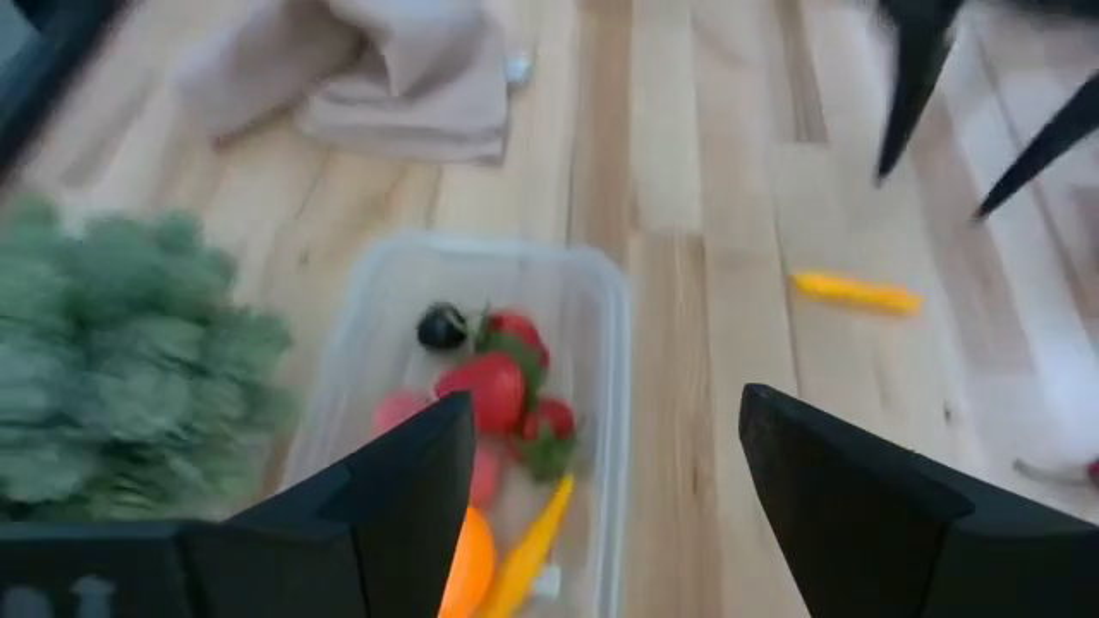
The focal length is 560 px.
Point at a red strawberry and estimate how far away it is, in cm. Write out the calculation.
Position in the image: (490, 376)
Endpoints: (460, 365), (521, 414)
Apparent span = √((521 - 460)² + (414 - 365)²) = 78 px
Real span ≈ 3.2 cm
Distance from the camera = focal length · real span / apparent span = 560 · 3.2 / 78 = 23.0 cm
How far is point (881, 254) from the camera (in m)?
0.324
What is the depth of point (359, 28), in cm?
33.2
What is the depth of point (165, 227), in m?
0.200
